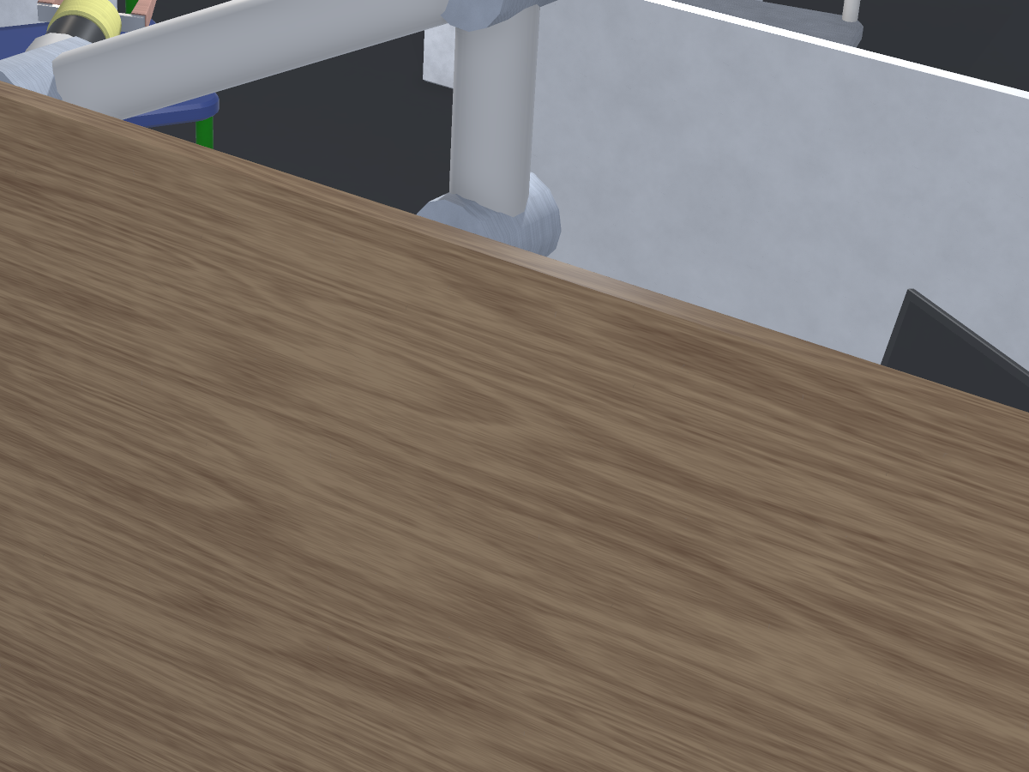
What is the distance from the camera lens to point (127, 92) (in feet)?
6.601

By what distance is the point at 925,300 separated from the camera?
6.486ft

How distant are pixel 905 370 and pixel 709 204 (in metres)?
0.611

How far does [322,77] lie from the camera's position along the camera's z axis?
4.591 meters

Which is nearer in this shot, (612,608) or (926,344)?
(612,608)

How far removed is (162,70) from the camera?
1998 mm

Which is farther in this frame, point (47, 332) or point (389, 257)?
point (47, 332)

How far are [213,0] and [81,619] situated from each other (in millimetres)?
3498

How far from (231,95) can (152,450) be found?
3.041 metres

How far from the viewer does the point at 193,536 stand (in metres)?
1.547

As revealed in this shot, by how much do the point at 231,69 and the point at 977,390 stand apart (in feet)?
2.504

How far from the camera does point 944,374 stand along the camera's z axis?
6.410ft

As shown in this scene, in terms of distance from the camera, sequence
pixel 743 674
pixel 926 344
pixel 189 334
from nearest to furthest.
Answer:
pixel 743 674 → pixel 189 334 → pixel 926 344

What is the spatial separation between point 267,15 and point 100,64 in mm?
175

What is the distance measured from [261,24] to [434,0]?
16.8 cm

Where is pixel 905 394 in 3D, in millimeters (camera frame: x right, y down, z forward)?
(220, 5, 1176)

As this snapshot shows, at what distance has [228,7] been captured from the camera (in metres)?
1.990

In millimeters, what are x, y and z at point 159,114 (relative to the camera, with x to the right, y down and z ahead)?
(-553, -423, 3259)

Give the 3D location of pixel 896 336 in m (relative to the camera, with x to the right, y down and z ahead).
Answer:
(0.367, -0.047, 2.010)

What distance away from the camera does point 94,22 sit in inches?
84.79

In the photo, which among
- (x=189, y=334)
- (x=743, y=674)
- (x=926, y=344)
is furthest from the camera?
(x=926, y=344)

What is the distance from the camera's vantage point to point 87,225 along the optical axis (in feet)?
4.813
